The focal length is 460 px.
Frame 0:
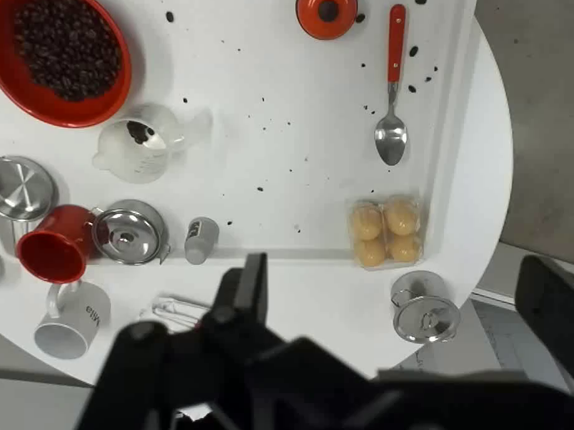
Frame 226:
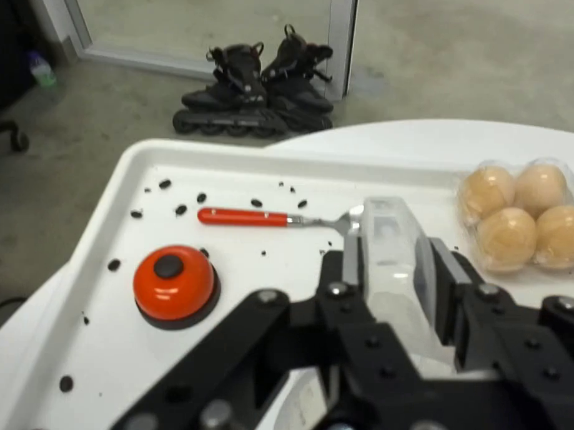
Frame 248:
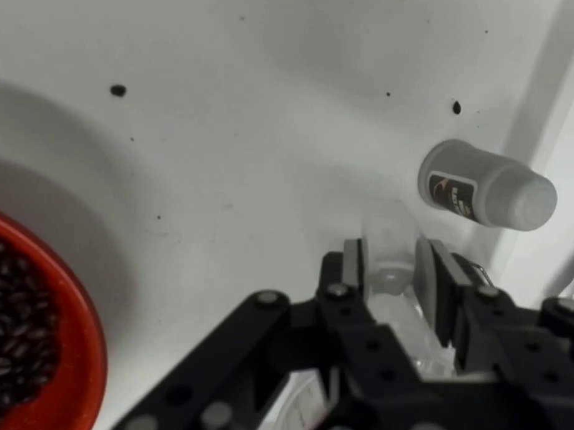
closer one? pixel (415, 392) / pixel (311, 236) Pixel (415, 392) is in front.
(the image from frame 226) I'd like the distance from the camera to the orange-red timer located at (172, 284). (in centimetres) 35.4 centimeters or so.
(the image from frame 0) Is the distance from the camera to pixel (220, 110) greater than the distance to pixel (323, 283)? no
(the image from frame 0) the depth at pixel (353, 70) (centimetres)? Approximately 56.6 centimeters.
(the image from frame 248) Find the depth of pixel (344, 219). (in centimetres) Around 27.5 centimeters.
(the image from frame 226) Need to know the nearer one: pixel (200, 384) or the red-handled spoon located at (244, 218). Pixel (200, 384) sits closer.
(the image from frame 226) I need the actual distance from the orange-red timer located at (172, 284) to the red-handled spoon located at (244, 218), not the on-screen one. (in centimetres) Roughly 10.5 centimeters in a straight line.
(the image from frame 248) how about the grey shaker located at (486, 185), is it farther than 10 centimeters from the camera yes
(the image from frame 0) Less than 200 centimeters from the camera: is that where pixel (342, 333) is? yes
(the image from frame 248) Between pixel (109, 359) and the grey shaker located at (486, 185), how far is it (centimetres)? I'd say 21.9 centimeters.
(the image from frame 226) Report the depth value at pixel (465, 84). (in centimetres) The camera is 182.7 centimeters from pixel (465, 84).
